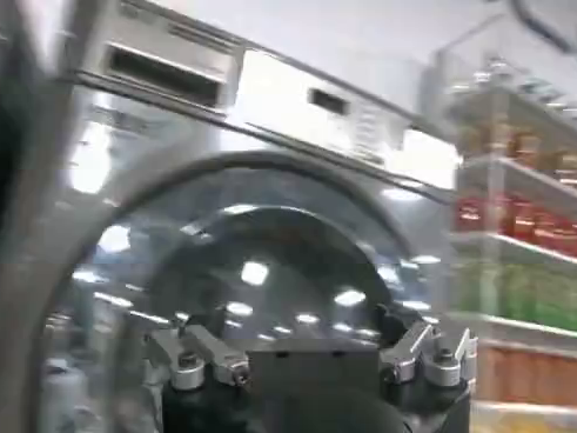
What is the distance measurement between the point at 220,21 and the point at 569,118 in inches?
65.32

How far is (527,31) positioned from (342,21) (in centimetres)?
146.7

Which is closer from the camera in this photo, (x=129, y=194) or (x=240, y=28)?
(x=129, y=194)

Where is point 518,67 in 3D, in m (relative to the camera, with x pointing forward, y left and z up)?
(2.411, -1.423, 0.916)

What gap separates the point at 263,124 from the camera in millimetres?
548

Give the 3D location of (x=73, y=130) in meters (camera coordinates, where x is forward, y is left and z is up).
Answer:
(0.453, 0.252, 0.101)

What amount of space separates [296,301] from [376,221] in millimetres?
183

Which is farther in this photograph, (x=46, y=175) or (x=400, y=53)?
(x=400, y=53)

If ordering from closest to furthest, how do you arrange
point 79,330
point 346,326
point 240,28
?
point 79,330 → point 346,326 → point 240,28

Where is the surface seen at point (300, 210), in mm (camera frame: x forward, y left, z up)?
(567, -17, 9)

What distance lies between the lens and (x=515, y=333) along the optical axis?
5.874 feet

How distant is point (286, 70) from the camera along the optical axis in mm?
574

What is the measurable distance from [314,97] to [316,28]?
4.444 ft

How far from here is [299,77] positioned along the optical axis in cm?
58.2

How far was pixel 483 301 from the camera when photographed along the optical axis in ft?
5.403

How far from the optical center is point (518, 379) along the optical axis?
1753 mm

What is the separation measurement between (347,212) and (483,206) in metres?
1.339

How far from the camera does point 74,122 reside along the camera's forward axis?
1.491ft

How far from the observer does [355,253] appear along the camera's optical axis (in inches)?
23.70

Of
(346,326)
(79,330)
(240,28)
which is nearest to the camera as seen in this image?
(79,330)

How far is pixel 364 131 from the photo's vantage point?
630 mm

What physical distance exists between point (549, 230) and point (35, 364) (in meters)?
2.148
